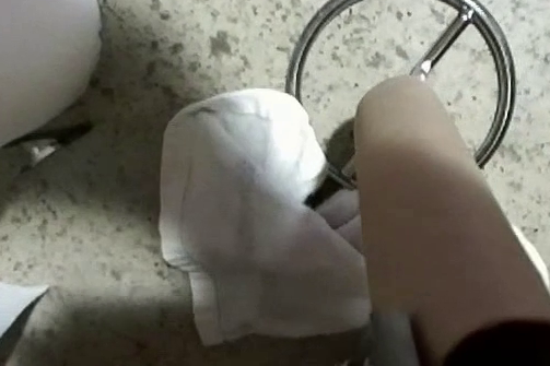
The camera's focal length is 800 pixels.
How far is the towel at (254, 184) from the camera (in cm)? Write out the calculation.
Actual size ≈ 15.1 cm
Endpoints: (244, 90), (272, 334)
Apparent size = √((272 - 244)² + (334 - 90)²) = 246 px
Depth = focal length · actual size / apparent size = 800 · 15.1 / 246 = 49.1 cm
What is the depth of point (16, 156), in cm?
50.0
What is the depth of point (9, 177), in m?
0.506
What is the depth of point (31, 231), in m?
0.518
